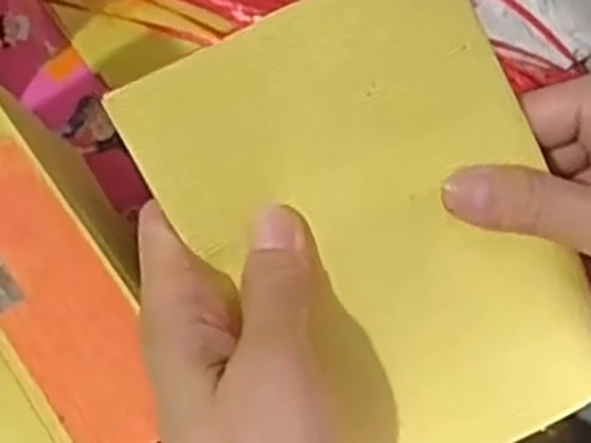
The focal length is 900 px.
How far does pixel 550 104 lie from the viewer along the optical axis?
0.959ft

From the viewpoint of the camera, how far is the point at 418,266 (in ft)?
0.970

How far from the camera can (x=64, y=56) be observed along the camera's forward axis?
1.845ft

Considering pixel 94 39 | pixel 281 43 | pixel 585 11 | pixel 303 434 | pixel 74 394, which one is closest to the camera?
pixel 303 434

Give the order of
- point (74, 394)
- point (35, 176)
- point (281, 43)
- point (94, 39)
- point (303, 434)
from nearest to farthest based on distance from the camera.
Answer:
point (303, 434) < point (281, 43) < point (74, 394) < point (35, 176) < point (94, 39)

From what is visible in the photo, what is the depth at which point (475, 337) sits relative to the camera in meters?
0.293

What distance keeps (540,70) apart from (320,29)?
0.270 m

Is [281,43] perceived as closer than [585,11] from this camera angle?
Yes

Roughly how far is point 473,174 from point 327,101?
0.173ft

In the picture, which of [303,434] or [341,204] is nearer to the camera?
[303,434]

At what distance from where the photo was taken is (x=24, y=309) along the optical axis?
1.095ft

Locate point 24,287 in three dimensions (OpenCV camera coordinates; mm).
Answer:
(-98, 24, 337)

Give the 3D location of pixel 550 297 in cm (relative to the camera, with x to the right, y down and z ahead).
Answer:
(8.4, 2.5, 28.9)

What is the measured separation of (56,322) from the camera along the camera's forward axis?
1.087ft

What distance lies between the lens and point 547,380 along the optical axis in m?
0.288

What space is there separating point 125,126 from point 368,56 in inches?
3.12

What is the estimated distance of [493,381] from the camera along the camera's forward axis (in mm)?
291

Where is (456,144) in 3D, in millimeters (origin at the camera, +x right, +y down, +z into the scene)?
(53, -25, 289)

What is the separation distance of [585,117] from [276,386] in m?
0.132

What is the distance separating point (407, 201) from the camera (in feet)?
0.963

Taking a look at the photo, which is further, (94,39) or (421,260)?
(94,39)

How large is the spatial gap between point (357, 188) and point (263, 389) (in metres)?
0.077

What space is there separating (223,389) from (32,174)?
0.473 feet
